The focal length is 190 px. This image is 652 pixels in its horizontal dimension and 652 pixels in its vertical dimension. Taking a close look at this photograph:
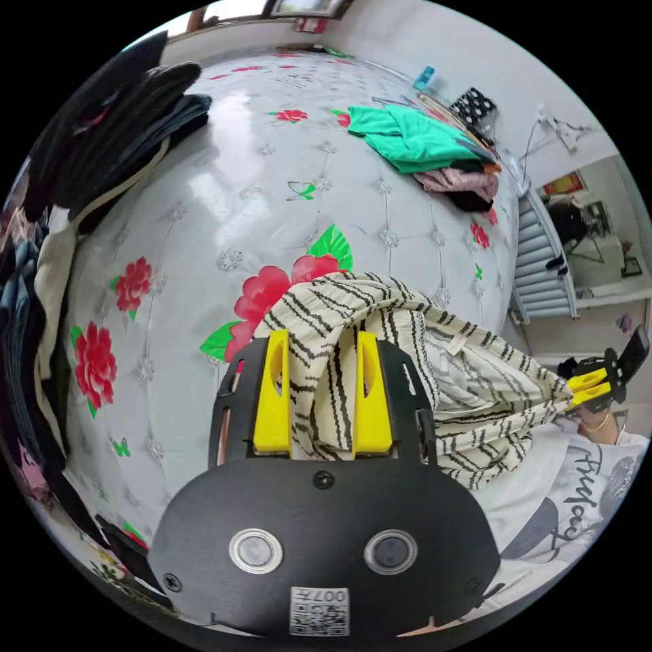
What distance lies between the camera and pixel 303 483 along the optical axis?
4.4 cm

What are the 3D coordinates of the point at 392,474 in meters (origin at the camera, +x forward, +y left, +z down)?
(0.046, -0.020, 0.043)

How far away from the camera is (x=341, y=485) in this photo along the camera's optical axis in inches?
1.74

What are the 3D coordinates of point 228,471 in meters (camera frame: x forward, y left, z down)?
(0.045, 0.030, 0.043)

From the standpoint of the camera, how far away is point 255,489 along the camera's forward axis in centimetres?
4.1

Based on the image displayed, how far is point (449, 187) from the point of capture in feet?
0.86

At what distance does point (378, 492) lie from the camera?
0.04 meters

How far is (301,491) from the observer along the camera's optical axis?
0.04 meters

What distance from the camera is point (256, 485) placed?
4.2 cm

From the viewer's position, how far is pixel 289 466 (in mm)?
48

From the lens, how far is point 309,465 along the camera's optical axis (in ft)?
0.16
